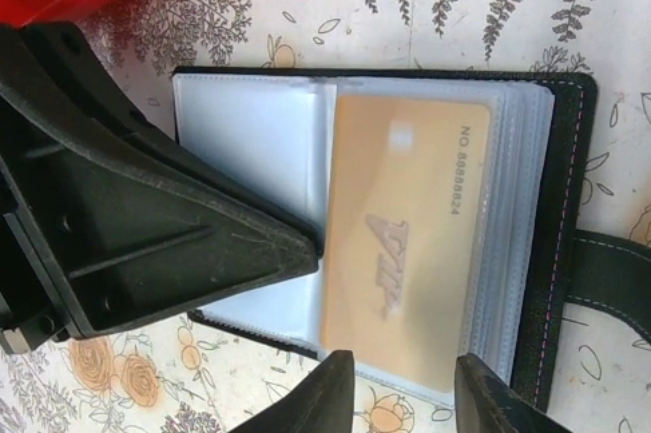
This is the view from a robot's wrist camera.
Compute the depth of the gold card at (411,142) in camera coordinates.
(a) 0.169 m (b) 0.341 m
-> a
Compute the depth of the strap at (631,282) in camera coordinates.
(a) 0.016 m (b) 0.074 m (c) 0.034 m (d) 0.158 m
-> d
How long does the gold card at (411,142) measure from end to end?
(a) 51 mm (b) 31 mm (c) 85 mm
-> c
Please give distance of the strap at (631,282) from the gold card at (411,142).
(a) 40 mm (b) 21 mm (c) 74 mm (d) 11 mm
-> c
